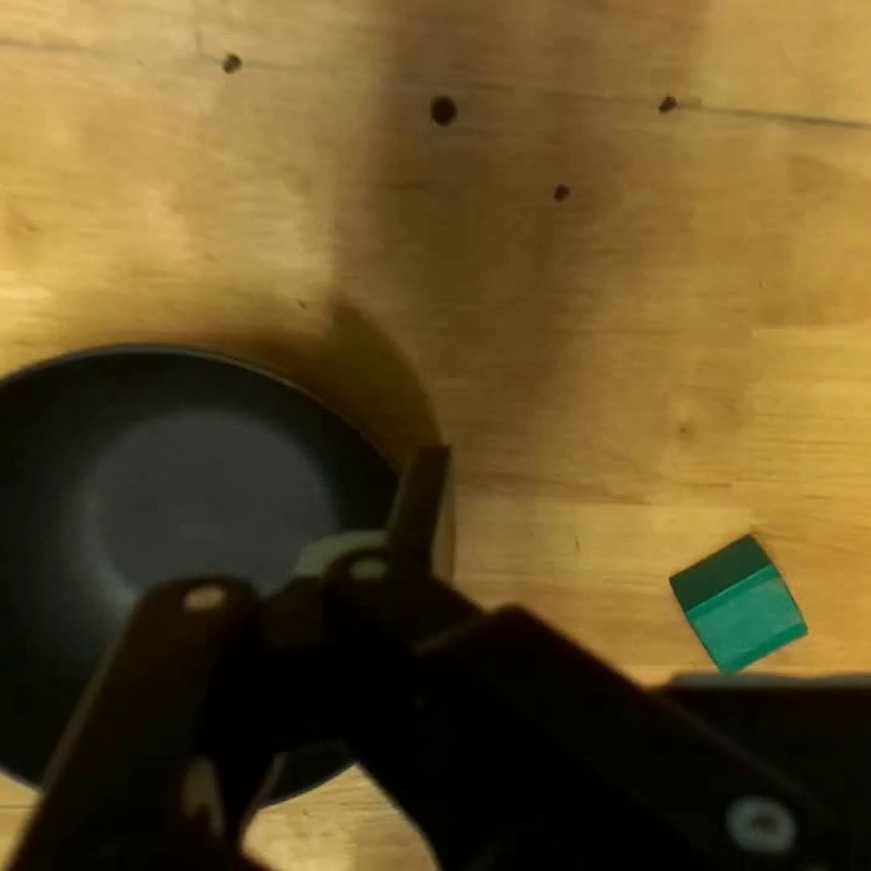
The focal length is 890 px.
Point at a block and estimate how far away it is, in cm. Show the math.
Position in the image: (739, 605)
Edge pixels: (710, 554), (766, 656)
Apparent size = sqrt((766 - 710)^2 + (656 - 554)^2) = 116 px
Actual size: about 4.9 cm
Depth = focal length * actual size / apparent size = 890 * 4.9 / 116 = 37.6 cm
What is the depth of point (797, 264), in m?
0.327
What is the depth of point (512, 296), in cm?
32.0
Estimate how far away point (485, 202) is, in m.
0.309
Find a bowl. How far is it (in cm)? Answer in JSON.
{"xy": [172, 508], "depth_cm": 33.1}
